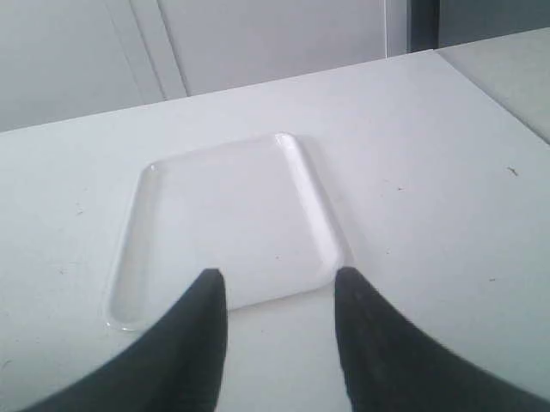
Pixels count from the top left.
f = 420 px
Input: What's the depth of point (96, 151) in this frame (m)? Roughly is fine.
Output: The depth is 0.60 m.
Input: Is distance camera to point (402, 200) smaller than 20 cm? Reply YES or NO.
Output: NO
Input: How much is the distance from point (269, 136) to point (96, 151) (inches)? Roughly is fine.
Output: Close to 10 in.
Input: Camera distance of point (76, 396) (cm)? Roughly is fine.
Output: 6 cm, roughly.
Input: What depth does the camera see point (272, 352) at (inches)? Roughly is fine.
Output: Roughly 11 in.
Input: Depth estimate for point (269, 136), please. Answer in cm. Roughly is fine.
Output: Somewhere near 54 cm.
